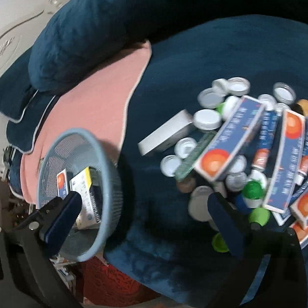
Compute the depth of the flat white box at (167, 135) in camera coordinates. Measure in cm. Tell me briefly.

About 22 cm.

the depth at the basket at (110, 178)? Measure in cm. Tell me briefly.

19 cm, roughly.

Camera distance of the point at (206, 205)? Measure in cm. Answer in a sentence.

It's about 17 cm away.

